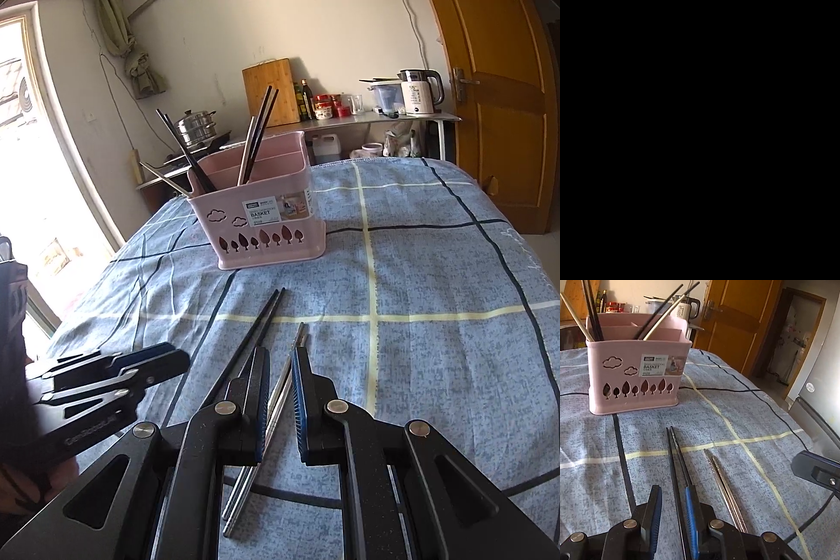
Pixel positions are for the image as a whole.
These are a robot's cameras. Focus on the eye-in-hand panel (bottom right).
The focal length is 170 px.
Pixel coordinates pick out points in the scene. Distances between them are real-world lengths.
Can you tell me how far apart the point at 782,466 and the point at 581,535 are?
270mm

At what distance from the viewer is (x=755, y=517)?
0.165 m

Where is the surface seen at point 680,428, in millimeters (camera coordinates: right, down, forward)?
(-28, 13, 246)

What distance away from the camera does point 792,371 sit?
11.687ft

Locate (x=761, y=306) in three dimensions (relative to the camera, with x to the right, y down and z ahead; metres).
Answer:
(0.652, -1.159, 1.418)

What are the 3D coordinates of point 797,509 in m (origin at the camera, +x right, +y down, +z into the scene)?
(0.138, 0.114, 0.187)

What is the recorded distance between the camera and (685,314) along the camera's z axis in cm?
112.2

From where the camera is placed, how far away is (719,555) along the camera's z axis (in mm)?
57

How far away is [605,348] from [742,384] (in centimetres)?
36.1

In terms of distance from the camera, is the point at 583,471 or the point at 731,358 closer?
the point at 583,471

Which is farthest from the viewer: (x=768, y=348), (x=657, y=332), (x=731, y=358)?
(x=768, y=348)

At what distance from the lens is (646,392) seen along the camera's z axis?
10.02 inches

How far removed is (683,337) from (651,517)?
0.259 metres

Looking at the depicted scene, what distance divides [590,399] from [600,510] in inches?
7.01

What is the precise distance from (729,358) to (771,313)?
756 millimetres

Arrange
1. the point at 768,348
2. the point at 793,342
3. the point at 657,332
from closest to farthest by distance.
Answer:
the point at 657,332 < the point at 768,348 < the point at 793,342

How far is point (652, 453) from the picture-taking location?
19.7 centimetres

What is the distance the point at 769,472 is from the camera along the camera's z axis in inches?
8.97

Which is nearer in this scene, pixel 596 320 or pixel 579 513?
pixel 579 513

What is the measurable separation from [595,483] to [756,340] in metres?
1.949

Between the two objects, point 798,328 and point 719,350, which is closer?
point 719,350

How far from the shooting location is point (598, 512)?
12.0cm

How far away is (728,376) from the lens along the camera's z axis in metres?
0.482
